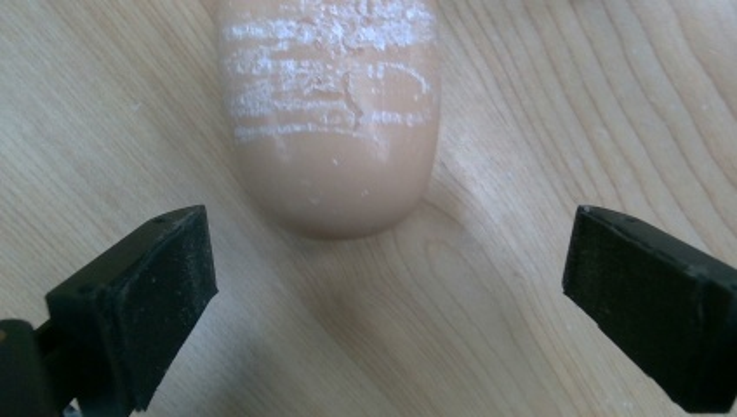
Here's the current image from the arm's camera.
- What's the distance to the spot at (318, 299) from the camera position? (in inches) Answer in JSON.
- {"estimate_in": 5}
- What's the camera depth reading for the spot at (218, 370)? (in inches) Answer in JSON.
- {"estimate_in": 5}
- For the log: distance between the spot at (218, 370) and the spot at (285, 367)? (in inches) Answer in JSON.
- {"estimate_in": 1}
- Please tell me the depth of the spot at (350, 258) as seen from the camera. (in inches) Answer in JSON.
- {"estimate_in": 5}
